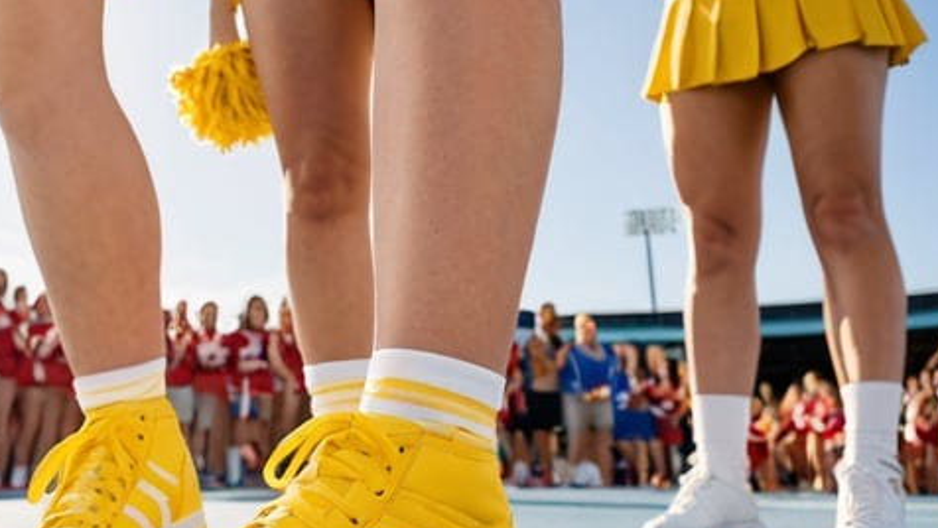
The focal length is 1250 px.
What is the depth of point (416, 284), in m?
0.833
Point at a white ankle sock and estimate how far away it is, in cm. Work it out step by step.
Position in the image: (434, 391)
Edges: (369, 377), (499, 406)
Size in the image = √((499 − 369)² + (406 − 377)²) = 133 px
True size ≈ 8.9 cm
Distance from the camera = focal length × true size / size in the image = 1250 × 8.9 / 133 = 83.6 cm
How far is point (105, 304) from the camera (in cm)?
113.5
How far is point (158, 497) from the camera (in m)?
1.065
